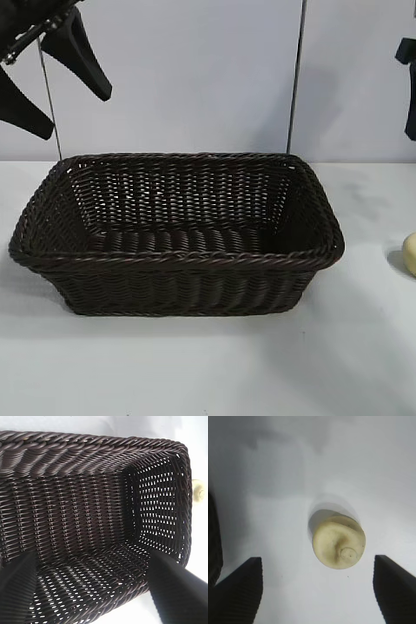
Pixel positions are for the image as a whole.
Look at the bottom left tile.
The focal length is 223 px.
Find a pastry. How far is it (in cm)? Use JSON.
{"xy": [198, 490], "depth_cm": 46.1}
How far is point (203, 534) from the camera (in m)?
0.51
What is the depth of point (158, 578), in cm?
11.0
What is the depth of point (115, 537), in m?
0.35
